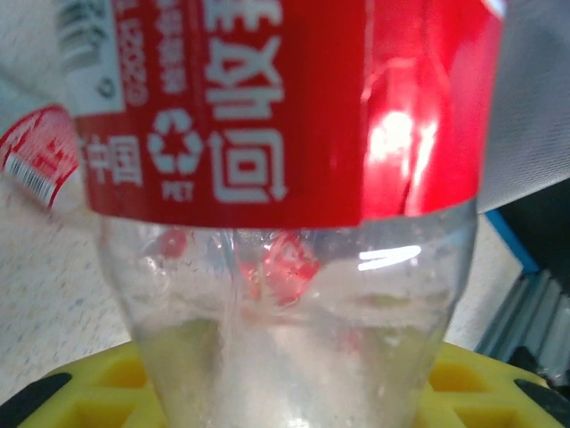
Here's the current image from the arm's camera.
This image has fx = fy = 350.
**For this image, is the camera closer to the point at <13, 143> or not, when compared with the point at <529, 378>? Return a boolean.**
False

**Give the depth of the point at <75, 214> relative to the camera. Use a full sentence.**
The image puts the point at <75, 214> at a depth of 23.5 centimeters.

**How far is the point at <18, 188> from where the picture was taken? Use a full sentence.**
Looking through the camera, the point at <18, 188> is about 25.2 centimeters away.

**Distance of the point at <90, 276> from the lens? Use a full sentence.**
Seen from the camera, the point at <90, 276> lies at a depth of 24.9 centimeters.

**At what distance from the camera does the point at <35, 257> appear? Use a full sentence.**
The camera is separated from the point at <35, 257> by 23.7 centimeters.

